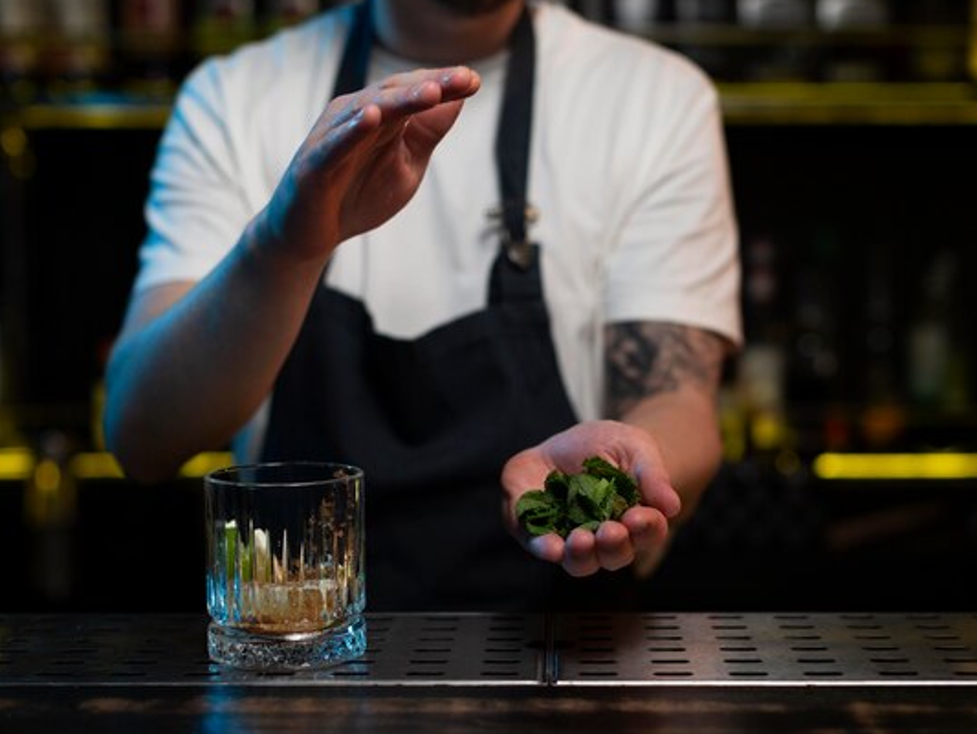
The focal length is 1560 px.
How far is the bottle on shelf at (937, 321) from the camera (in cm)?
326.0
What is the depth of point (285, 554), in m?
1.225
